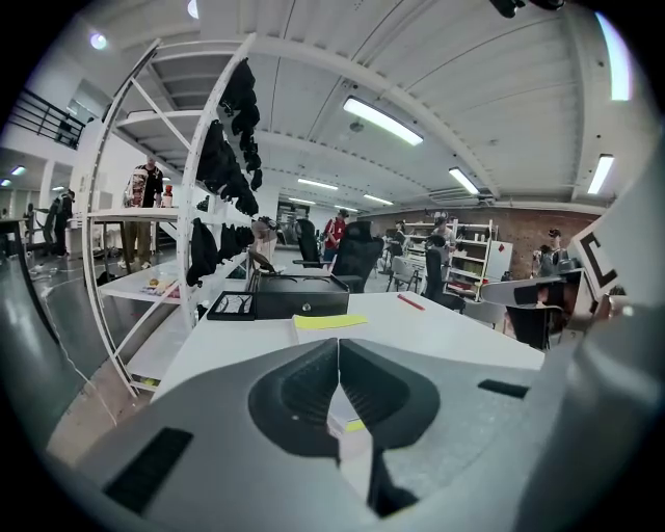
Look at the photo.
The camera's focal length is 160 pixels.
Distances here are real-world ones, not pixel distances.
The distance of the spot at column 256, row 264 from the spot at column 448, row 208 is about 4.98 m.
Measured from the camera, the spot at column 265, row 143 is 2.58 m away.
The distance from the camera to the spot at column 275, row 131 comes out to 2.28 m.
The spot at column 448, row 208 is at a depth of 3.83 m.
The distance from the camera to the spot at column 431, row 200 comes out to 3.94 m.
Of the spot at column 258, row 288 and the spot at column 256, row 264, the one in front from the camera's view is the spot at column 258, row 288.
